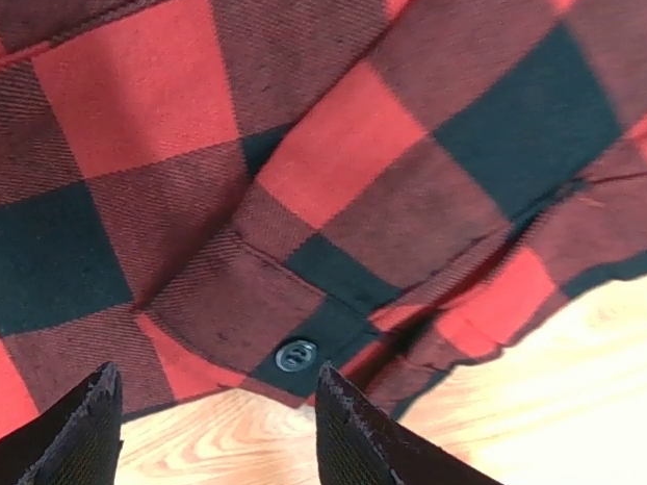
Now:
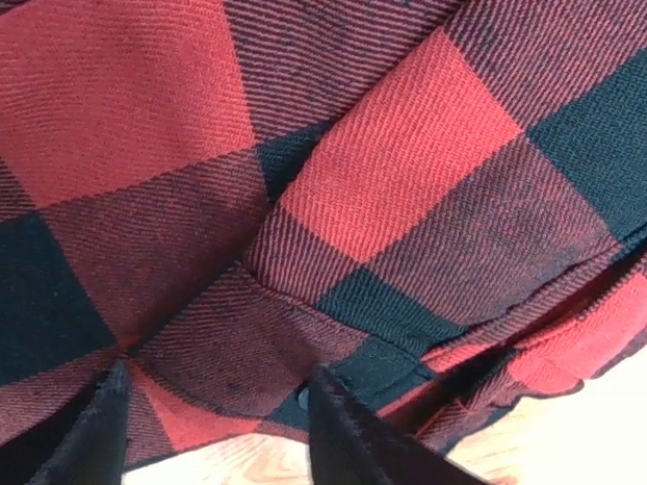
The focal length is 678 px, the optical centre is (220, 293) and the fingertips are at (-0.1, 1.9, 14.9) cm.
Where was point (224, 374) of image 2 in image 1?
[215, 324]
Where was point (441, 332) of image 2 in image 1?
[381, 294]
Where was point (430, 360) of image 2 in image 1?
[375, 320]
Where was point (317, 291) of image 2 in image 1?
[285, 251]
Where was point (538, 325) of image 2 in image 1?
[456, 289]
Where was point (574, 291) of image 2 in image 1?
[481, 262]
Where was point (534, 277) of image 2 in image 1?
[446, 246]
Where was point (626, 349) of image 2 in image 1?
[532, 319]
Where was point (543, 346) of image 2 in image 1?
[461, 306]
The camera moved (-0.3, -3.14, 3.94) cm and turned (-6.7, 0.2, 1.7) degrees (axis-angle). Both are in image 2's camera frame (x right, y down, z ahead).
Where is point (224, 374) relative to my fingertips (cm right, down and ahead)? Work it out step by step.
Same point in image 1: (215, 324)
Lens distortion: small
Without the rotation = (215, 324) rotated by (6.7, -0.2, -1.7) degrees = (212, 245)
Parallax in y = 245 - 374 = -129 px
Pixels from centre = 245 - 293 = -48 px
Depth = (focal length * move down - pixels from centre * move ahead) / parallax = (678 * (-3.14) - (-48) * 3.94) / (-129) = (-2128.92 - (-189.12)) / (-129) = -1939.8 / (-129) = 15.0 cm
Right of the camera = (x - centre x) * depth / focal length = (224 - 220) * 15.0 / 678 = 0.1 cm
Down from the camera = (y - centre y) * depth / focal length = (374 - 293) * 15.0 / 678 = 1.8 cm
Offset = (right, down, depth) - fingertips = (0.1, 1.8, 15.0) - (-0.1, 1.9, 14.9) = (0.2, -0.1, 0.1) cm
Between the fingers? yes
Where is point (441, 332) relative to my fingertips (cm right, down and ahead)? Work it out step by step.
Same point in image 1: (381, 294)
Lens distortion: small
Without the rotation = (381, 294) rotated by (6.7, -0.2, -1.7) degrees = (378, 210)
Parallax in y = 210 - 332 = -122 px
Pixels from centre = 210 - 293 = -83 px
Depth = (focal length * move down - pixels from centre * move ahead) / parallax = (678 * (-3.14) - (-83) * 3.94) / (-122) = (-2128.92 - (-327.02)) / (-122) = -1801.9 / (-122) = 14.8 cm
Right of the camera = (x - centre x) * depth / focal length = (441 - 220) * 14.8 / 678 = 4.8 cm
Down from the camera = (y - centre y) * depth / focal length = (332 - 293) * 14.8 / 678 = 0.9 cm
Offset = (right, down, depth) - fingertips = (4.8, 0.9, 14.8) - (-0.1, 1.9, 14.9) = (4.9, -1.0, -0.1) cm
Between the fingers? maybe
